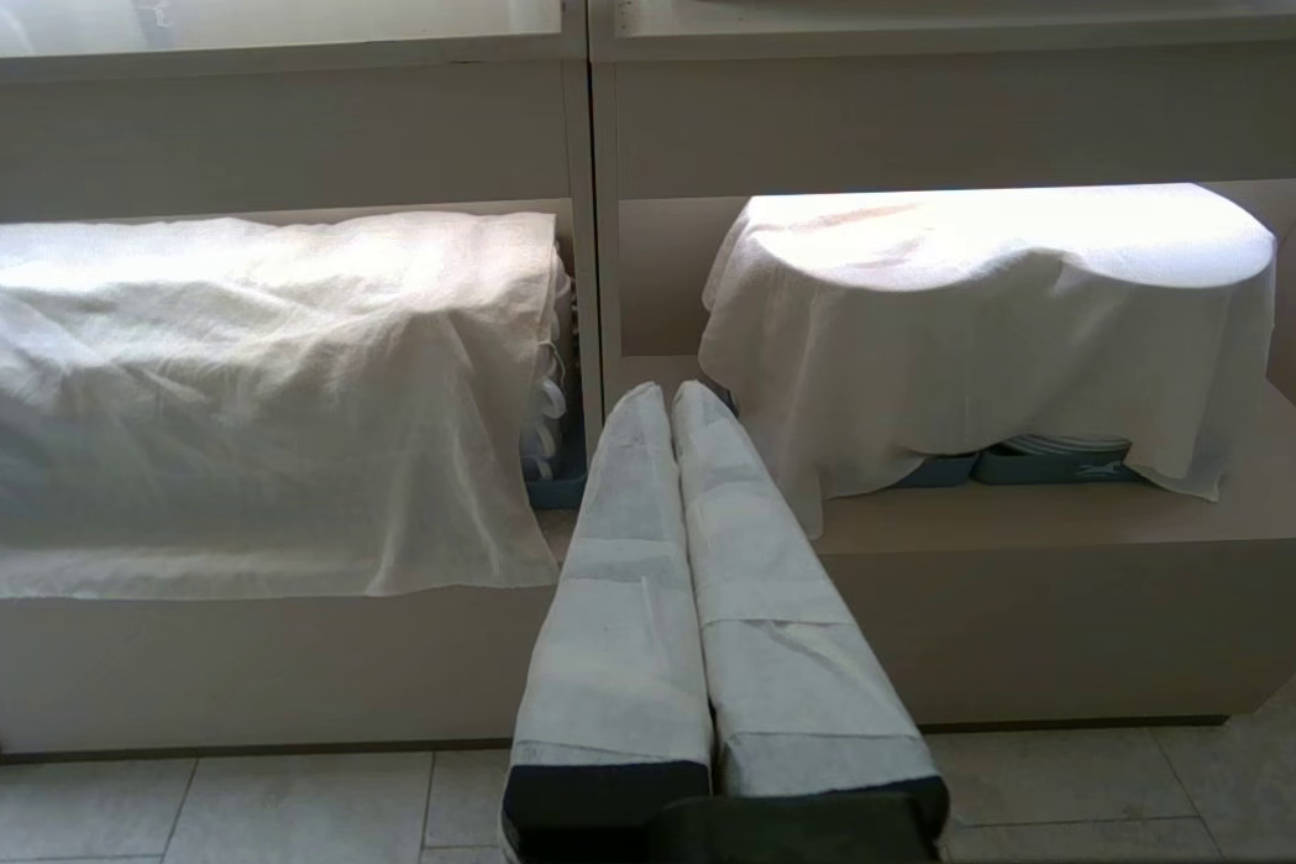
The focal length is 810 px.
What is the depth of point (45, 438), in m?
0.82
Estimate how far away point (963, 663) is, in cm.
97.8
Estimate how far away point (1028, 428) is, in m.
0.82
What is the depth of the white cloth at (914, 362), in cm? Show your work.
Actual span: about 54.0 cm
Edges: (705, 369), (1266, 351)
Apparent span = sqrt((1266 - 705)^2 + (369 - 351)^2) = 561 px
Depth = focal length * actual span / apparent span = 810 * 54.0 / 561 = 78.0 cm
